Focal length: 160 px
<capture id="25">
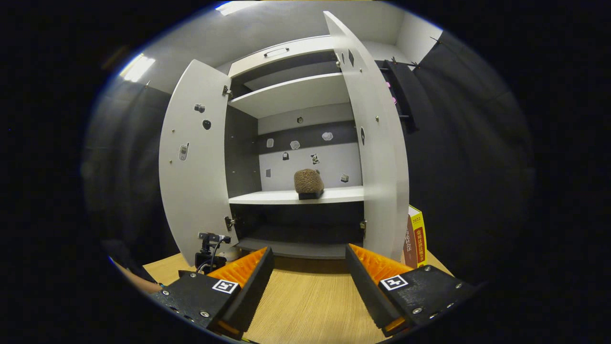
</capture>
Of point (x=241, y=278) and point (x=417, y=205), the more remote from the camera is point (x=417, y=205).
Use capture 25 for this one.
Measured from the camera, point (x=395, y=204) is 14 centimeters away.
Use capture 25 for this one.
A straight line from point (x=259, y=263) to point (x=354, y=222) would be 64 centimeters long.
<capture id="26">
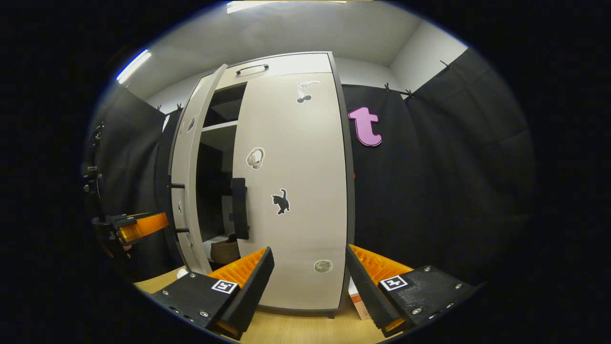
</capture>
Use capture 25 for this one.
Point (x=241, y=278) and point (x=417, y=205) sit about 87 centimeters from each other.
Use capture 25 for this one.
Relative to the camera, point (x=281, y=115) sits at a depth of 76 centimeters.
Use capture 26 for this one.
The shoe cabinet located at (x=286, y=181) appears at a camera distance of 31 centimeters.
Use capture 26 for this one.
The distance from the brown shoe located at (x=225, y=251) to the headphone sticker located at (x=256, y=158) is 28 centimeters.
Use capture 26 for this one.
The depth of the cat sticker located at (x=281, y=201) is 31 centimeters.
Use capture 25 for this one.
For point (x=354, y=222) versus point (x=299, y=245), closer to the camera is point (x=299, y=245).
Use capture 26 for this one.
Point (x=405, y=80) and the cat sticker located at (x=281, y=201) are 181 centimeters apart.
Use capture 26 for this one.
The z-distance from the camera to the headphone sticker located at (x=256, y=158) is 32 centimeters.
